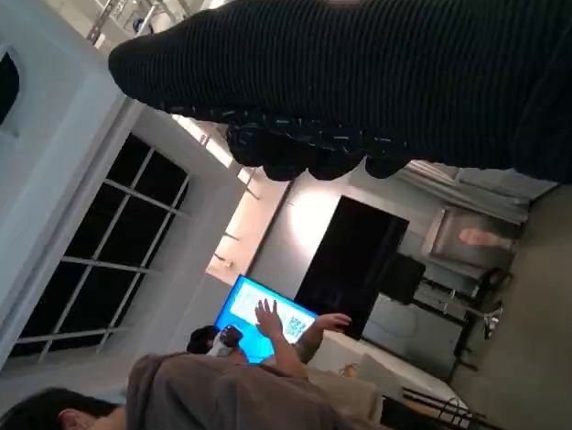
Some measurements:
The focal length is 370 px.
Q1. Camera distance of the point at <263, 50>?
A1. 7 cm.

Q2. depth of the point at <326, 38>
A2. 7 cm.

Q3. Report the depth value at the point at <456, 62>.
A3. 6 cm.

Q4. Is distance camera to the point at <371, 96> smaller than 9.6 cm?
A4. Yes.

Q5. Determine whether the point at <456, 60> is positioned at a distance of less than 9.5 cm from the camera.
A5. Yes.

